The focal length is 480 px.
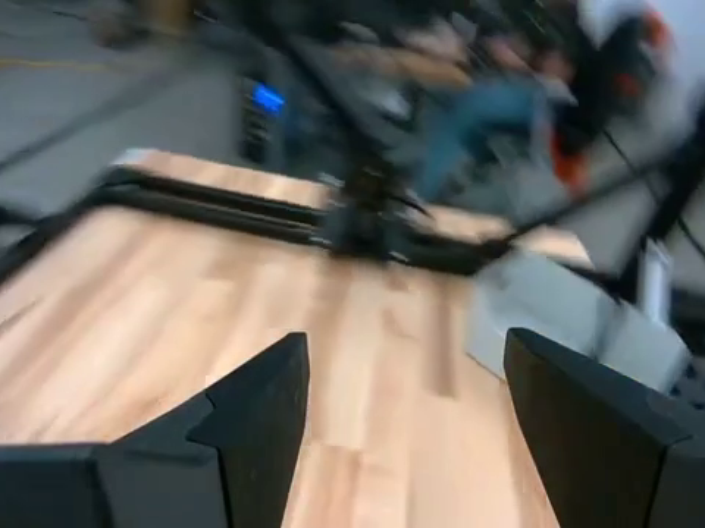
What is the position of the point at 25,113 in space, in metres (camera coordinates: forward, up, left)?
(2.696, 0.846, 1.837)

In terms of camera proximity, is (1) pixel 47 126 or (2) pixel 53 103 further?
(2) pixel 53 103

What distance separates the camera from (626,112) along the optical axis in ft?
6.576

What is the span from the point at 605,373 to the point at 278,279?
0.527 meters

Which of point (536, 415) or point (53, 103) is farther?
point (53, 103)

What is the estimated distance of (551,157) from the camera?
218.9 cm

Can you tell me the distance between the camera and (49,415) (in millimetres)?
396

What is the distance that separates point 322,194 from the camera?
2.539 ft

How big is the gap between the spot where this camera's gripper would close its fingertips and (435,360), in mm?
427

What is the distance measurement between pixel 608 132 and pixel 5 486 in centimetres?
237.1

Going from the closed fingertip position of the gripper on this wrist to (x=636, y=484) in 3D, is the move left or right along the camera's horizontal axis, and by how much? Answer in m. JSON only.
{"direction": "right", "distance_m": 0.025}

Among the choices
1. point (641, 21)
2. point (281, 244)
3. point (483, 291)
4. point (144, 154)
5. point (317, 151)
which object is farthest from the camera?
point (317, 151)

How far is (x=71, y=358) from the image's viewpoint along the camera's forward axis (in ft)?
1.460

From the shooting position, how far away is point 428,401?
47.2cm

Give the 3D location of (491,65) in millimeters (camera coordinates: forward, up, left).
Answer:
(2055, 866, -605)

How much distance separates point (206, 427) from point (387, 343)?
0.472 m

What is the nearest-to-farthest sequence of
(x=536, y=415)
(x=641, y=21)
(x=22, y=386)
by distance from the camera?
(x=536, y=415) → (x=22, y=386) → (x=641, y=21)

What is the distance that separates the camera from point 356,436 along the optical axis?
0.427 meters

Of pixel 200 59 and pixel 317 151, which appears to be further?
pixel 200 59

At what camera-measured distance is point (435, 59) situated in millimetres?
1751

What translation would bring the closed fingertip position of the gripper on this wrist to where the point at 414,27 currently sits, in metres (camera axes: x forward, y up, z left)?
(0.288, 0.219, -0.040)

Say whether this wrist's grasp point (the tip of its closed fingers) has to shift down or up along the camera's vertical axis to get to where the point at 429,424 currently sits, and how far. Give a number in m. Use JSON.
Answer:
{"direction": "down", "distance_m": 0.133}

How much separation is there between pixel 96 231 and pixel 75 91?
303.2 cm

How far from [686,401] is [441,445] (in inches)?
20.25

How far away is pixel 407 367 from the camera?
0.505m

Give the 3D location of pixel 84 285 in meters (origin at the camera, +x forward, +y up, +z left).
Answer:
(0.527, -0.024, 0.295)
